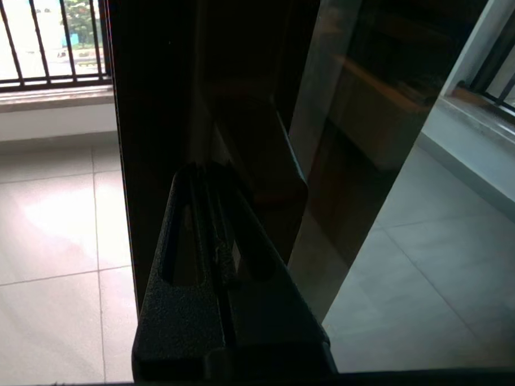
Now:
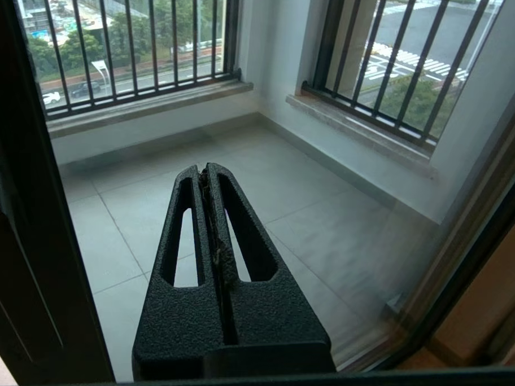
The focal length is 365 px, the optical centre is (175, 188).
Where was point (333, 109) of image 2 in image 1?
[493, 118]
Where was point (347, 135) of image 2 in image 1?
[504, 151]
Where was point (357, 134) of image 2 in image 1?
out of view
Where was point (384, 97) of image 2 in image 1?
out of view
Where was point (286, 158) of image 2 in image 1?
[418, 163]
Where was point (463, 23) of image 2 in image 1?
out of view
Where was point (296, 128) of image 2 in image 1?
[437, 133]
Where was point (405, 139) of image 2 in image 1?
out of view
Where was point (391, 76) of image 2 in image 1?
out of view
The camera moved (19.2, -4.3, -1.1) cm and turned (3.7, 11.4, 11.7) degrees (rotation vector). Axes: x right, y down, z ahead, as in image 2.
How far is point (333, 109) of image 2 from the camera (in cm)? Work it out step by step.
Same point in image 1: (493, 118)
Lens distortion: too large to triangulate
Depth by eye ≈ 208.3 cm
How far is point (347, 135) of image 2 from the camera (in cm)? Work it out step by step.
Same point in image 1: (504, 151)
Lens distortion: too large to triangulate
Depth by eye ≈ 199.3 cm
